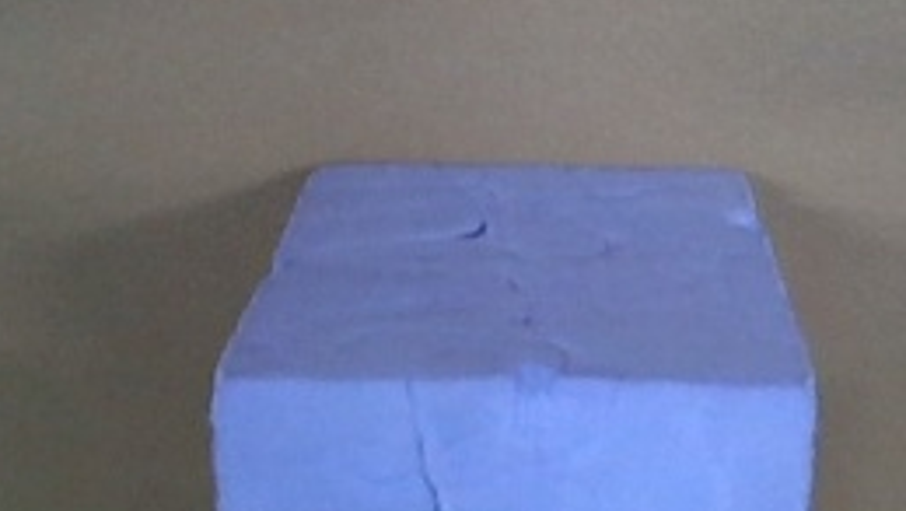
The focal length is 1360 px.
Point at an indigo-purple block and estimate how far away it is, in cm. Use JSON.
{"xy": [519, 400], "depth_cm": 12.7}
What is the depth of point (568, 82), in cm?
18.4
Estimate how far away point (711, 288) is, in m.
0.150
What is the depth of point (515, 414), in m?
0.128
